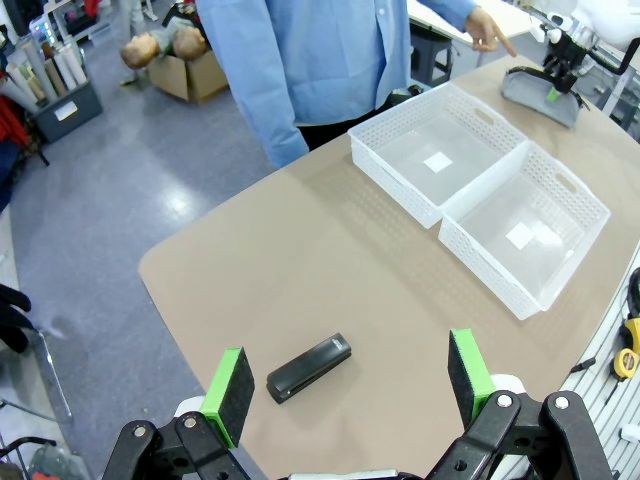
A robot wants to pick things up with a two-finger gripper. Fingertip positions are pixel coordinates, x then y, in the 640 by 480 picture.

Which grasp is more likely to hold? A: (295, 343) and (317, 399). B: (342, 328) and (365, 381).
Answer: A

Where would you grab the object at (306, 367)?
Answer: [[296, 353], [319, 385]]

